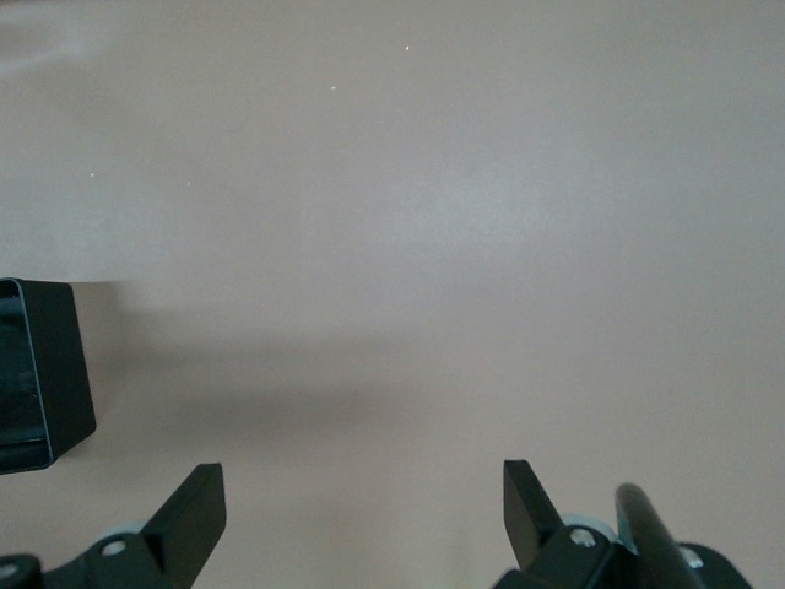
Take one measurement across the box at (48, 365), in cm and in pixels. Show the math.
Actual size ≈ 24.0 cm
Opposite edges: (48, 282), (48, 466)
Size in pixels = 466 - 282 = 184 px
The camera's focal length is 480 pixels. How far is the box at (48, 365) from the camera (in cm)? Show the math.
Depth = focal length × actual size / size in pixels = 480 × 24.0 / 184 = 62.6 cm
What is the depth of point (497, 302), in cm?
66.4
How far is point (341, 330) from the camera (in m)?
0.674
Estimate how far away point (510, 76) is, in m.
0.639
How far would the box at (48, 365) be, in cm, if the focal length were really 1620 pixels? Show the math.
Depth = focal length × actual size / size in pixels = 1620 × 24.0 / 184 = 211.3 cm
